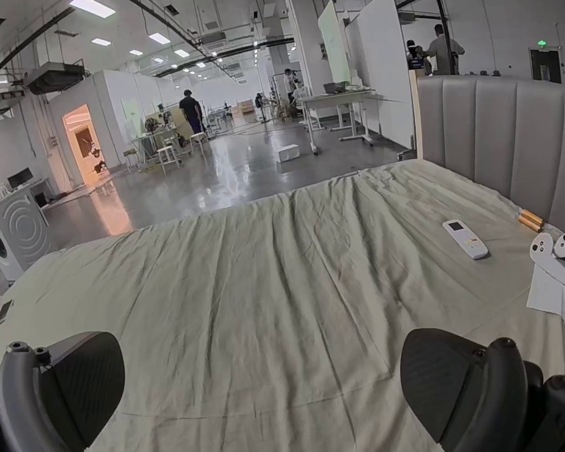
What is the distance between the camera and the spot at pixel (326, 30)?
3383 millimetres
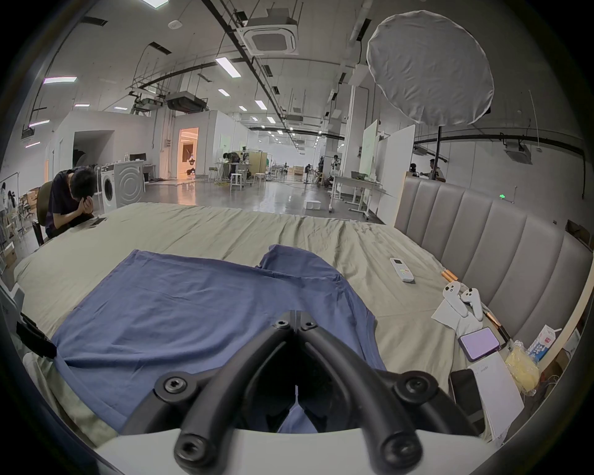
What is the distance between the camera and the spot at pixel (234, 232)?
674 millimetres
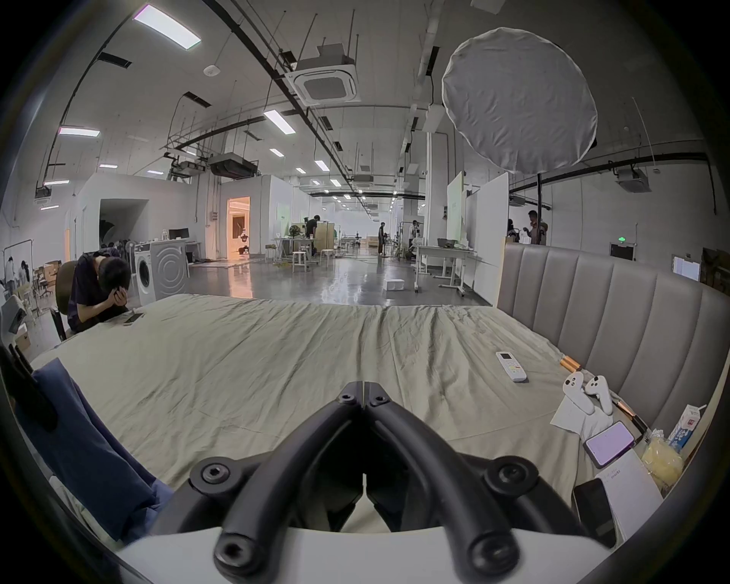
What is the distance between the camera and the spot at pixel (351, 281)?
3997 millimetres
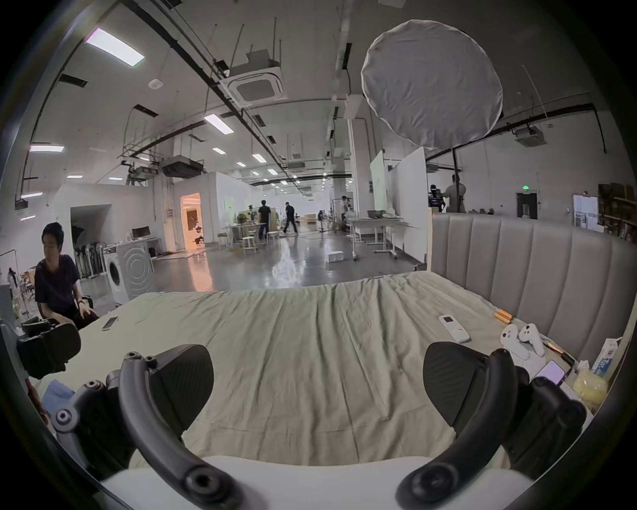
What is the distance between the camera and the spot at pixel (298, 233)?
6872 millimetres
